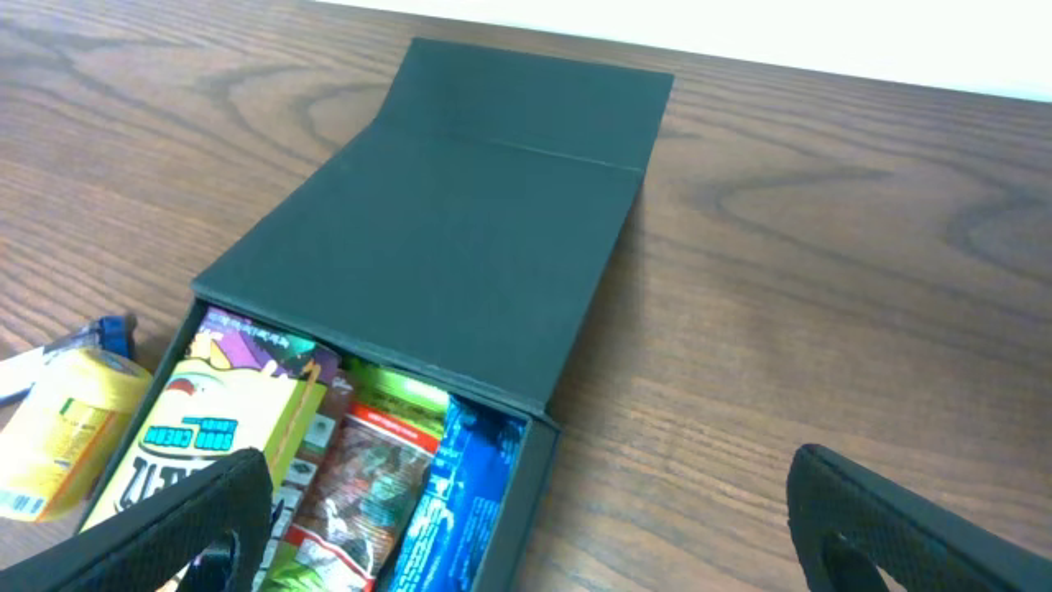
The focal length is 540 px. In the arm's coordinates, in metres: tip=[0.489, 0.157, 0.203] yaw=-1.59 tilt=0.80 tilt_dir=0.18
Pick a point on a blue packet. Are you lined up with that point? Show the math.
Blue packet: at (454, 517)
Going straight down, the gripper lands at: (598, 489)
Error right in the image ≈ -0.067 m
Error up in the image ≈ -0.013 m
Image right, in the arm's axes = (cos(yaw), sin(yaw)) = (cos(-1.59), sin(-1.59)) = (-0.019, -1.000)
Image up, in the arm's axes = (-sin(yaw), cos(yaw)) = (1.000, -0.019)
Move = error right × image right + error up × image up = -0.067 × (-0.019, -1.000) + (-0.013) × (1.000, -0.019) = (-0.012, 0.067) m
New position = tip + move = (0.489, 0.157) + (-0.012, 0.067) = (0.477, 0.224) m
Length of the move = √((-0.012)² + 0.067²) = 0.068 m
Lined up (within 0.02 m)? 0.068 ≥ 0.02, so no
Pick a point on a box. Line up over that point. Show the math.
Box: at (424, 260)
Going straight down, the gripper lands at: (598, 489)
Error right in the image ≈ -0.084 m
Error up in the image ≈ 0.115 m
Image right, in the arm's axes = (cos(yaw), sin(yaw)) = (cos(-1.59), sin(-1.59)) = (-0.019, -1.000)
Image up, in the arm's axes = (-sin(yaw), cos(yaw)) = (1.000, -0.019)
Move = error right × image right + error up × image up = -0.084 × (-0.019, -1.000) + 0.115 × (1.000, -0.019) = (0.117, 0.082) m
New position = tip + move = (0.489, 0.157) + (0.117, 0.082) = (0.606, 0.239) m
Length of the move = √(0.117² + 0.082²) = 0.143 m
Lined up before moving (within 0.02 m)? 0.143 ≥ 0.02, so no
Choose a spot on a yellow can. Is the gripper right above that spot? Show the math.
Yellow can: at (63, 433)
Going straight down, the gripper lands at: (598, 489)
Error right in the image ≈ -0.302 m
Error up in the image ≈ 0.027 m
Image right, in the arm's axes = (cos(yaw), sin(yaw)) = (cos(-1.59), sin(-1.59)) = (-0.019, -1.000)
Image up, in the arm's axes = (-sin(yaw), cos(yaw)) = (1.000, -0.019)
Move = error right × image right + error up × image up = -0.302 × (-0.019, -1.000) + 0.027 × (1.000, -0.019) = (0.033, 0.301) m
New position = tip + move = (0.489, 0.157) + (0.033, 0.301) = (0.522, 0.458) m
Length of the move = √(0.033² + 0.301²) = 0.303 m
Lined up (within 0.02 m)? 0.303 ≥ 0.02, so no
